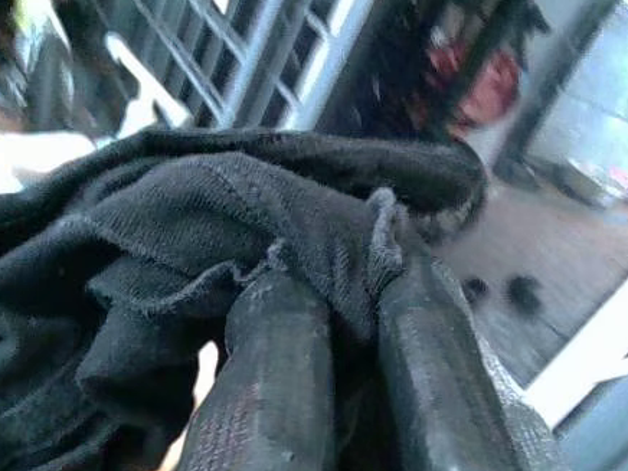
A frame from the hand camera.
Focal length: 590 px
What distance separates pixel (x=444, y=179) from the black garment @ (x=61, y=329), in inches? About 3.2 inches.
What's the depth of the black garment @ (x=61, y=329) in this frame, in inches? About 4.4 inches.
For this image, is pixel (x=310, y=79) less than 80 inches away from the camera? Yes.
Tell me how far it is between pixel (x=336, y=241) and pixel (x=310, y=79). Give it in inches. About 38.8 inches.
